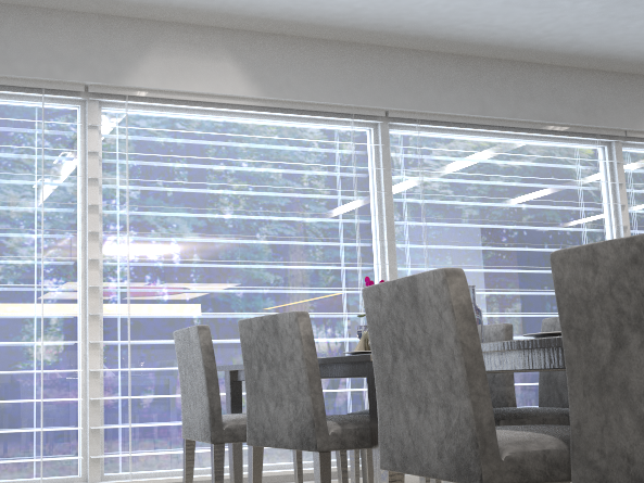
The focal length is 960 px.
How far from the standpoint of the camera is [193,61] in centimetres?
512

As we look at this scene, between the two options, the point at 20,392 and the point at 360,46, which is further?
the point at 360,46

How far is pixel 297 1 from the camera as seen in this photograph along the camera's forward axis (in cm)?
493

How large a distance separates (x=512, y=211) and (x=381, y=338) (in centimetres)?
427

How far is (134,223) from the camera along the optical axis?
197 inches

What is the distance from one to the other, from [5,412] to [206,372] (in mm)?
1949

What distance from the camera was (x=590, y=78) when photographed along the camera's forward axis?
20.8 ft

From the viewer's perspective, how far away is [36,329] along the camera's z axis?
4.70 meters

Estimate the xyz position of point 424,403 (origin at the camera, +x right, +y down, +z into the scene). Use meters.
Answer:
(0.19, 0.30, 1.85)

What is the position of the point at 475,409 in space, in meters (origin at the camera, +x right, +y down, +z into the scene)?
(0.26, 0.29, 1.69)

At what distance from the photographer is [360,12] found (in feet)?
16.8

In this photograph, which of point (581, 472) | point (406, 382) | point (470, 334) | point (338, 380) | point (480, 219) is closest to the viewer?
point (581, 472)

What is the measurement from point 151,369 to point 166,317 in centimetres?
32

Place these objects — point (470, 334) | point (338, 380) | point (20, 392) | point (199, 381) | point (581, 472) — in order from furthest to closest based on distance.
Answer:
point (338, 380)
point (20, 392)
point (199, 381)
point (470, 334)
point (581, 472)

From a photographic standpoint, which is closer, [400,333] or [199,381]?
[400,333]

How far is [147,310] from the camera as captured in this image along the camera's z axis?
4.97m

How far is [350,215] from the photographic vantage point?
5.59 meters

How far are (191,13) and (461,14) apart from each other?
146 cm

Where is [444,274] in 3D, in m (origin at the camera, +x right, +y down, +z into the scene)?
(0.21, 0.06, 1.73)

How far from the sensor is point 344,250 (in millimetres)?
5545

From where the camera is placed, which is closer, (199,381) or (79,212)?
(199,381)

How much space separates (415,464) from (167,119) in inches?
142

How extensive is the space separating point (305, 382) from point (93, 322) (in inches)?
94.6
